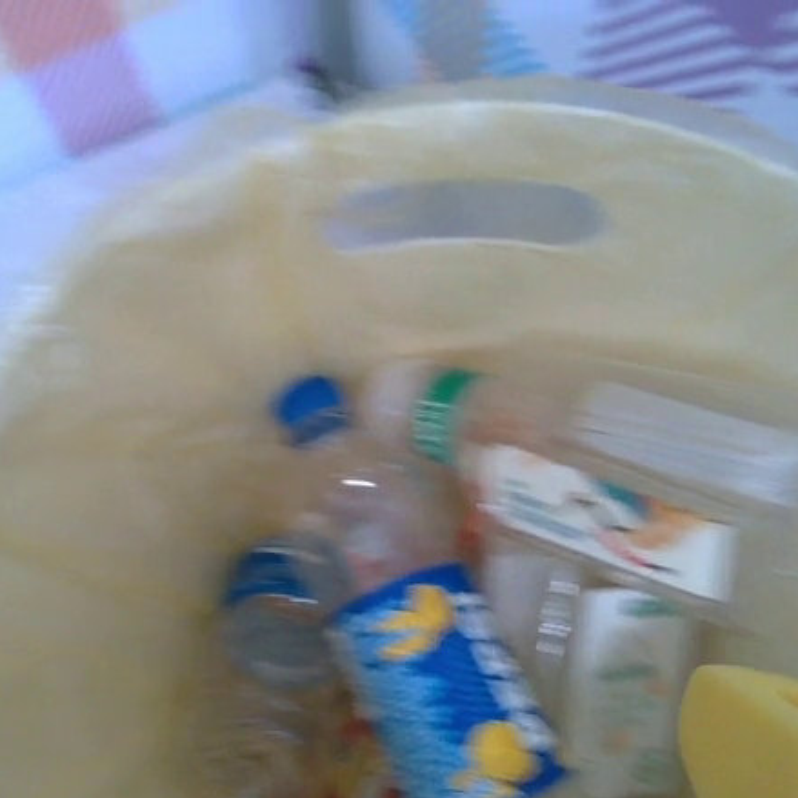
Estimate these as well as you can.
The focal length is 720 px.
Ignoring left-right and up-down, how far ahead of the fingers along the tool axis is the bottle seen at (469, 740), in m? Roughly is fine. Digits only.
0.09
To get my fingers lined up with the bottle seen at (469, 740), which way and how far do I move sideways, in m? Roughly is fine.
right: 0.05
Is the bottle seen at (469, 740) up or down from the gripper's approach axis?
down
